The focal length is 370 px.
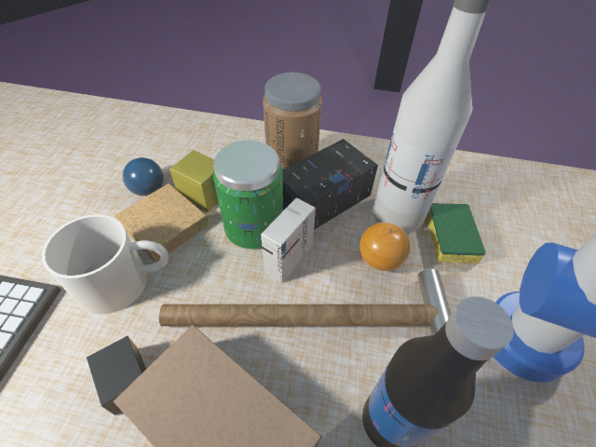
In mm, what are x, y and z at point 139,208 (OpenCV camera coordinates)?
(-221, -21, 522)

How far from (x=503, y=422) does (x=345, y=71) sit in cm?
241.0

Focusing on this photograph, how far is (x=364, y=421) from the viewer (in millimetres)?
370

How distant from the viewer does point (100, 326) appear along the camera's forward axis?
436 millimetres

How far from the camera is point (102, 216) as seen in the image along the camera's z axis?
434 millimetres

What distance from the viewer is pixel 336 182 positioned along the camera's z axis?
505 millimetres

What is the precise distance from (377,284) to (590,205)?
1.235 feet

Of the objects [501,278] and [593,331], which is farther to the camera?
[501,278]

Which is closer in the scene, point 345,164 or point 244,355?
point 244,355

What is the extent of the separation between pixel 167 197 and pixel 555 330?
488 mm

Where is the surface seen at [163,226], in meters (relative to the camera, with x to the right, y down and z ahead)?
(-0.180, 0.004, 0.501)

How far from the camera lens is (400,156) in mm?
443

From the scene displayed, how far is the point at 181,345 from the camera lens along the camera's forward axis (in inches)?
14.45

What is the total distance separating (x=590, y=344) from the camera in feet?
1.425

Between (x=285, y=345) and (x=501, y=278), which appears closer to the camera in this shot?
(x=285, y=345)

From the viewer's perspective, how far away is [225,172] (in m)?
0.421

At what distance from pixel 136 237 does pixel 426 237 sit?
15.57 inches
